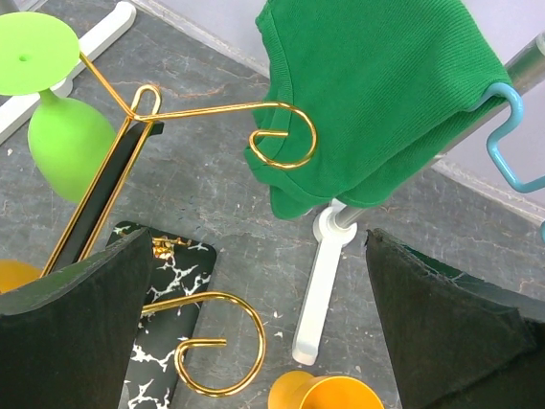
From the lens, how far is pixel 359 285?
52.8cm

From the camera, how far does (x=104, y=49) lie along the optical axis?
23.41 inches

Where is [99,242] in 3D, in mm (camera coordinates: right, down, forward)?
(-230, 51, 489)

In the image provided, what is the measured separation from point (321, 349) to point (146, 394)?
220 millimetres

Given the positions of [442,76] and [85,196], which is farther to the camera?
[85,196]

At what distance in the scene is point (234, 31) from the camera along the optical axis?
1.942 ft

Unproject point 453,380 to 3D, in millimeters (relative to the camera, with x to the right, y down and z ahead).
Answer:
(41, 40, 85)

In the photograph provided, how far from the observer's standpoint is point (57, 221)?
0.491 metres

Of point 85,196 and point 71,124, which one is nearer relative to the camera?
point 85,196

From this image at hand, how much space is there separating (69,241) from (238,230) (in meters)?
0.319

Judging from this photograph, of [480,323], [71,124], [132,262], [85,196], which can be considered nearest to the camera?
[480,323]

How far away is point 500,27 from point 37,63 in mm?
441

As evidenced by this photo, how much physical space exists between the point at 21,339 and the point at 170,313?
1.349ft

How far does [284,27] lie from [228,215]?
297mm

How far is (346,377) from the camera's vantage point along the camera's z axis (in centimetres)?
32.7

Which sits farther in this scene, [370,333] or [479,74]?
[370,333]

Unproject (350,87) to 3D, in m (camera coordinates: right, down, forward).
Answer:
(0.050, -0.075, 0.240)

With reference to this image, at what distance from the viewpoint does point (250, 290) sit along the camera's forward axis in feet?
1.644

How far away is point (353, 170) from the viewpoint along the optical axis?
277mm

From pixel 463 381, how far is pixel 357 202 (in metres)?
0.256

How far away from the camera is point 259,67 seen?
62.4 cm

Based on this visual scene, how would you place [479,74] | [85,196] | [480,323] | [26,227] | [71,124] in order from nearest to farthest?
1. [480,323]
2. [479,74]
3. [85,196]
4. [71,124]
5. [26,227]

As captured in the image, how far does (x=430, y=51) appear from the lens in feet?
0.609
